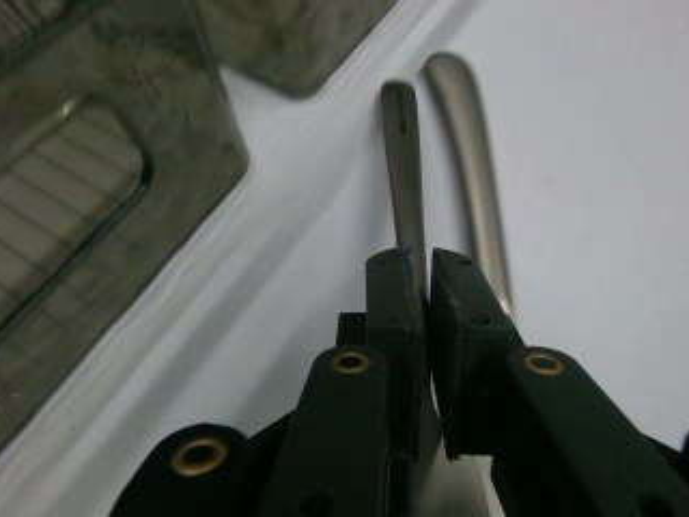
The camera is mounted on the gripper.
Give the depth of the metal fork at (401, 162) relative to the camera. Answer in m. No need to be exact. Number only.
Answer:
0.16
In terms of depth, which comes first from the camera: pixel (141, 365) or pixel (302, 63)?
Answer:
pixel (141, 365)
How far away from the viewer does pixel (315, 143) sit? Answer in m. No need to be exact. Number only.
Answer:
0.17
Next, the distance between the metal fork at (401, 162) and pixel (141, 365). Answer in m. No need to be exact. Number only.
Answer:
0.10
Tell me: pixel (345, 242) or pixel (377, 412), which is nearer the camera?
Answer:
pixel (377, 412)
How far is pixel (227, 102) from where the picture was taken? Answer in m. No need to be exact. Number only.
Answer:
0.14
